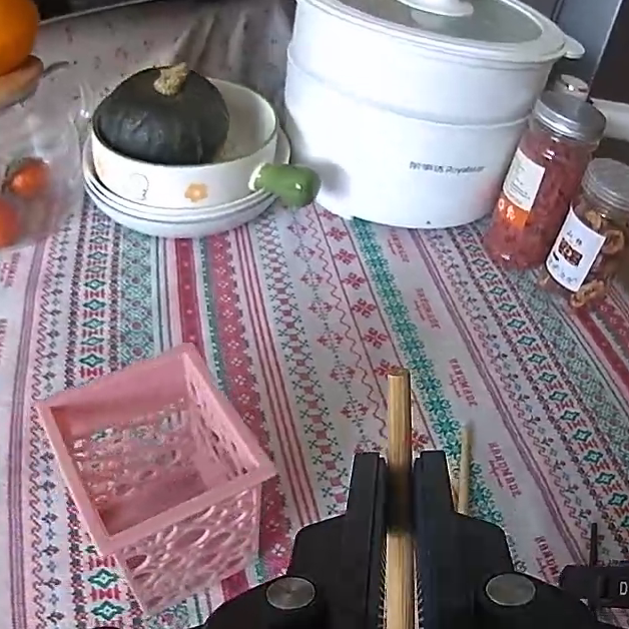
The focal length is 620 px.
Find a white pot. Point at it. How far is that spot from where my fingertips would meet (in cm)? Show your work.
Where the fingertips would meet: at (400, 473), depth ≈ 13.1 cm
White pot: at (389, 168), depth ≈ 47.5 cm
Forward = object depth - fingertip depth = 47.5 - 13.1 = 34.4 cm
Right of the fingertips ≈ -0.9 cm
Down from the fingertips ≈ -14.8 cm
Total distance = √(forward² + right² + down²) = √(34.4² + (-0.9)² + (-14.8)²) = 37.5 cm
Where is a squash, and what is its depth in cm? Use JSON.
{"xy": [160, 114], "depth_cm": 41.1}
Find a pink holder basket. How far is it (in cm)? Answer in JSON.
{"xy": [166, 476], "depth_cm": 30.6}
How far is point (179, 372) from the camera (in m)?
0.269
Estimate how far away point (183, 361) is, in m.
0.267
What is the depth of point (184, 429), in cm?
29.5
